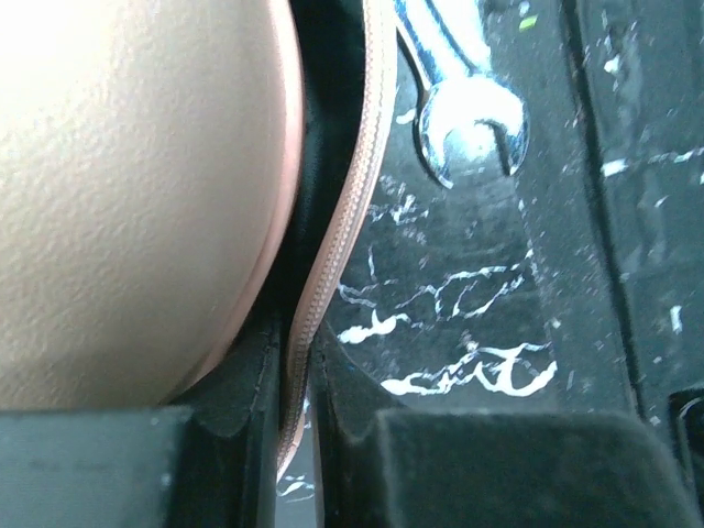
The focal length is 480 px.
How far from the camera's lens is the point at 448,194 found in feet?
0.739

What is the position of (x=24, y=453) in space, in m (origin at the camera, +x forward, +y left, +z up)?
(0.029, 0.022, -0.013)

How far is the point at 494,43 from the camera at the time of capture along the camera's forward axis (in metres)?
0.214

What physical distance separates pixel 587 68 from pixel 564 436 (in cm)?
22.4

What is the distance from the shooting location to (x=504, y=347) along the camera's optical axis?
0.239 m

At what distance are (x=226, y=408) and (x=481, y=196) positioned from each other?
0.177m

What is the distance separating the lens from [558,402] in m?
0.245

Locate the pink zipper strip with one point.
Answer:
[342, 248]

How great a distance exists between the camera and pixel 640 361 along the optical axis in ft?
0.794

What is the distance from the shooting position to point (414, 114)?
21.9cm

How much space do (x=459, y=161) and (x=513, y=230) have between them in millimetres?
41

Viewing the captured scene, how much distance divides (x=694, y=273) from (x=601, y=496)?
0.242 metres

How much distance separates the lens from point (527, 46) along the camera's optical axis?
0.704ft

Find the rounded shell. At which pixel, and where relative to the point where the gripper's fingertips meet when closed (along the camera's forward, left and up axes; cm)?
(44, 187), offset (-6.5, 4.0, 3.4)

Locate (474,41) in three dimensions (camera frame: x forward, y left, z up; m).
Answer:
(0.212, -0.053, 0.096)

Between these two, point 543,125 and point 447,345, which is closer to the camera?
point 543,125

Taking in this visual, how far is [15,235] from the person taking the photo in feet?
0.266

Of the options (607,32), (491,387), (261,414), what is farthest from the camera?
(491,387)

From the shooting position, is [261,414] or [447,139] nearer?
[261,414]
